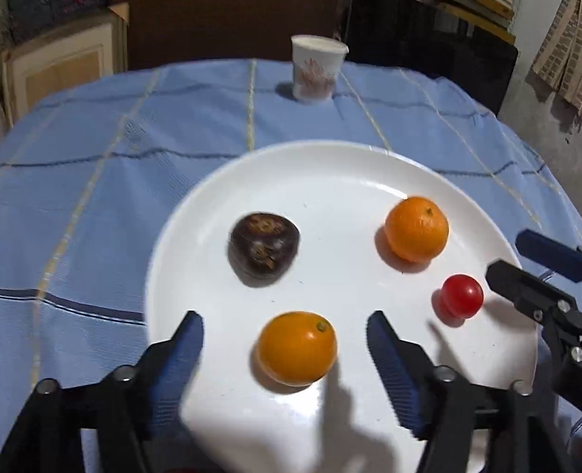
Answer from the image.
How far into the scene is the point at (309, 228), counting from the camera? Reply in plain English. Roughly 206mm from the viewpoint.
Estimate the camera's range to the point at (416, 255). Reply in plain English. About 181mm from the camera.
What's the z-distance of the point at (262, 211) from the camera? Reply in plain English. Depth: 183mm.
